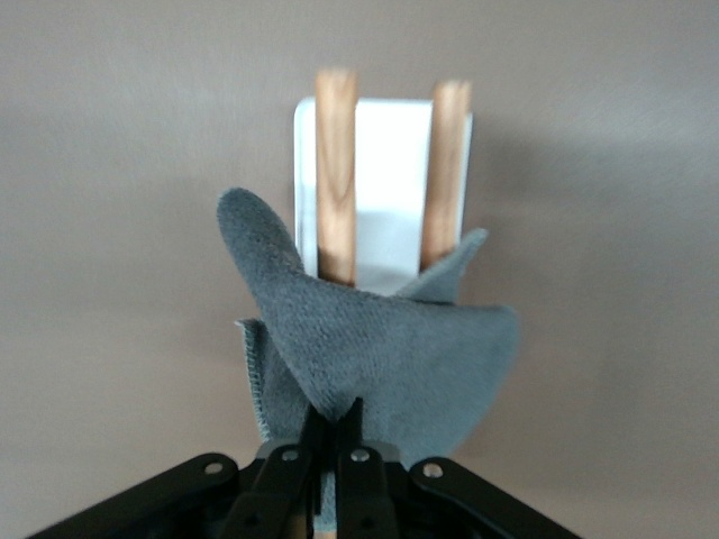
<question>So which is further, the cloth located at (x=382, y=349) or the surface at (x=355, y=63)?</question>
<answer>The surface at (x=355, y=63).</answer>
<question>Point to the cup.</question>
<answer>I can't tell, because I don't see any cup.</answer>
